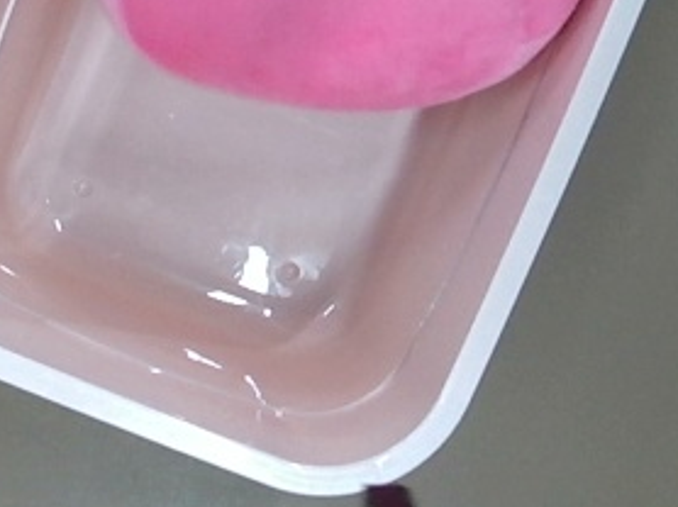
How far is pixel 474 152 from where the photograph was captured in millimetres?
430

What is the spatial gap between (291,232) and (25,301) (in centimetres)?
13.5

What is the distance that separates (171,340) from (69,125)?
11.5 cm

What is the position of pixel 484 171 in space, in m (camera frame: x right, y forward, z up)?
(0.061, 0.412, 0.036)

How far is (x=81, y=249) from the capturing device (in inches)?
17.87

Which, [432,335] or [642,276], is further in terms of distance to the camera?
[642,276]

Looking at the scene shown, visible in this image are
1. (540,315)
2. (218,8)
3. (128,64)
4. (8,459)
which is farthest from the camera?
(540,315)

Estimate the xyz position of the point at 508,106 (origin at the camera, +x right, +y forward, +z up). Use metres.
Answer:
(0.070, 0.403, 0.063)

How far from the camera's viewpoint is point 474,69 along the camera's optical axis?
1.167 feet

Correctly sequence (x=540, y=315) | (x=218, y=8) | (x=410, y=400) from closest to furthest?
(x=218, y=8) < (x=410, y=400) < (x=540, y=315)

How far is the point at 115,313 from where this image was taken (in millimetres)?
433

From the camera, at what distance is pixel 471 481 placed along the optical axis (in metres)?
0.513

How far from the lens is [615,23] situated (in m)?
0.338

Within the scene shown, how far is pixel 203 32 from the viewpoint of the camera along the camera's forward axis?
0.343 metres

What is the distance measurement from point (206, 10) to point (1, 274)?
155mm

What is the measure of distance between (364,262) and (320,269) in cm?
2.2

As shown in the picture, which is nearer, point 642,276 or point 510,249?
point 510,249

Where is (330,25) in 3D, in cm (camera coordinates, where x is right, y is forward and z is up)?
(-0.3, 33.6, 8.2)

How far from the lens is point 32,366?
0.335 m

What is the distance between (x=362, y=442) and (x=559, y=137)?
0.139 metres

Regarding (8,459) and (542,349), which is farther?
(542,349)

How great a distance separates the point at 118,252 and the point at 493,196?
0.615 feet

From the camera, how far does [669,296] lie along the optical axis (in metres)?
0.513
